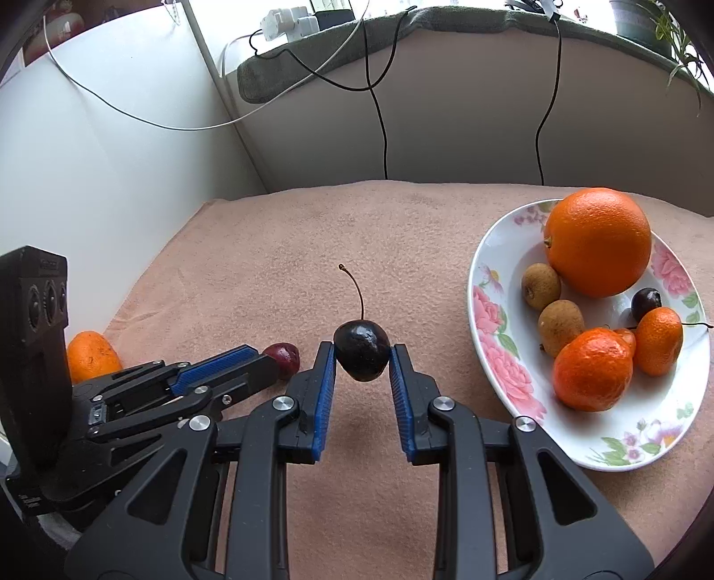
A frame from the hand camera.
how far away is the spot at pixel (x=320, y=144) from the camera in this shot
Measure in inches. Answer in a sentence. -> The z-distance from the camera to the spot at pixel (x=320, y=144) is 15.8 in.
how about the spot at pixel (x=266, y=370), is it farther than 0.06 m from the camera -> yes
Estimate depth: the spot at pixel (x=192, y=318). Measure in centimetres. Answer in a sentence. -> From where the picture was taken, the spot at pixel (x=192, y=318) is about 21.8 cm away.
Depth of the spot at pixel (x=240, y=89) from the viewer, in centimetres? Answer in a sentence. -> The distance between the lens and the spot at pixel (x=240, y=89) is 34.4 cm.
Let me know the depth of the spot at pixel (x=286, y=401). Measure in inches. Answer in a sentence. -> Along the camera's viewing axis, the spot at pixel (x=286, y=401) is 3.1 in out.
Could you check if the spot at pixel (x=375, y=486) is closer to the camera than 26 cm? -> yes
